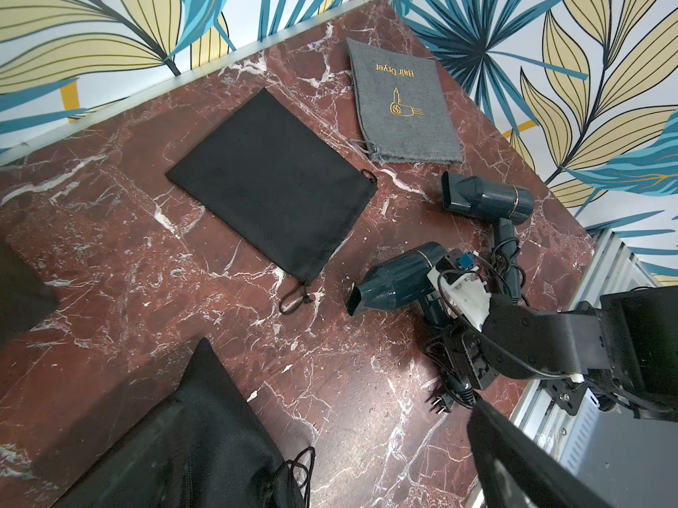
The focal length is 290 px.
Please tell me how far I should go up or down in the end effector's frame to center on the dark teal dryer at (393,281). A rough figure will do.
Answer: 12 centimeters down
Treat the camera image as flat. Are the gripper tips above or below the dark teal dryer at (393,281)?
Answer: below
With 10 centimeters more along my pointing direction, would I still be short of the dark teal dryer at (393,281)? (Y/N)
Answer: Y
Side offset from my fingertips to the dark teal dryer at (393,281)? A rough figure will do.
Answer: 9 centimeters to the right
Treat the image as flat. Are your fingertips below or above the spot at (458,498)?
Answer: above
